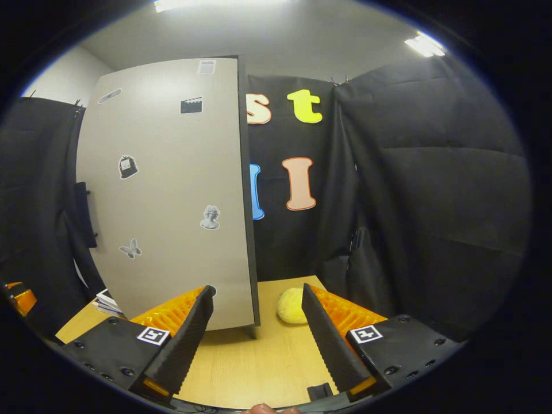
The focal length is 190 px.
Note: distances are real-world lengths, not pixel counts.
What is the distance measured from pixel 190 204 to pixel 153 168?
0.109 metres

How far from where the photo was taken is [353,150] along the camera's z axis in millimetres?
919

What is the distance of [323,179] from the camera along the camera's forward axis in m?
0.982

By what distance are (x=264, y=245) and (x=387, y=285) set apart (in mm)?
704

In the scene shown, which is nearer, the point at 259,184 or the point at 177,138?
the point at 177,138

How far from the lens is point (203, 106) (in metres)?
0.304

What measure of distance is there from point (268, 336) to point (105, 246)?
2.021 ft

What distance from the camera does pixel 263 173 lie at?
2.944ft

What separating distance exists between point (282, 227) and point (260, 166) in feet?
1.219

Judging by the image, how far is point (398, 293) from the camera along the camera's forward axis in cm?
65.0

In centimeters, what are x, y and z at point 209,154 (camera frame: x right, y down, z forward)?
(-13.0, -11.9, 33.2)

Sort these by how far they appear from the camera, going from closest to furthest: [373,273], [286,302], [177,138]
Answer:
[177,138], [286,302], [373,273]

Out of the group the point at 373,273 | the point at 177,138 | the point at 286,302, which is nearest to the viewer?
the point at 177,138

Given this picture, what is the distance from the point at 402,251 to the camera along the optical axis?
672 millimetres

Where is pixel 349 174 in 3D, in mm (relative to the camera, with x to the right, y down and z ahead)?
(408, -201, 938)

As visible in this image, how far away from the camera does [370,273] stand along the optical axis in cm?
82.9

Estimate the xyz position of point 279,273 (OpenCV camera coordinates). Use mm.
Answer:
(24, 428, 976)

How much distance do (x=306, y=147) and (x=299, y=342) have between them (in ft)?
3.350

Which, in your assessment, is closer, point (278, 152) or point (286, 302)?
point (286, 302)

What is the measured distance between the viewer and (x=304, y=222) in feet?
3.221

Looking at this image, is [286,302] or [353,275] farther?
[353,275]

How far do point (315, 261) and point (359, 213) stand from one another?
1.330 feet

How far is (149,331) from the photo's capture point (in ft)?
0.179
